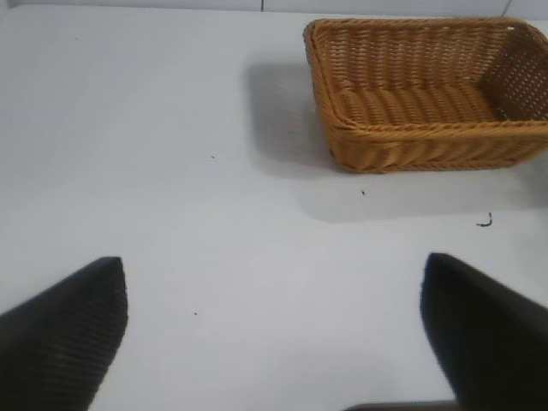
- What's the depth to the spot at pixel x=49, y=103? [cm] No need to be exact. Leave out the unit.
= 47
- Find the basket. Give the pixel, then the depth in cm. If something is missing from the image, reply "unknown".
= x=428, y=94, 51 cm
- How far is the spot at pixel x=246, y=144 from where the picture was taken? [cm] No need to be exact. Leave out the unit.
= 46
